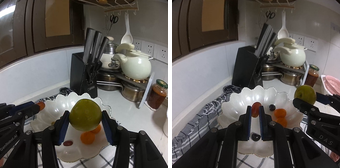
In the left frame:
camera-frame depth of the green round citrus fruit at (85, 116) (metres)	0.096
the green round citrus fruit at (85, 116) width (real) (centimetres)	4.1
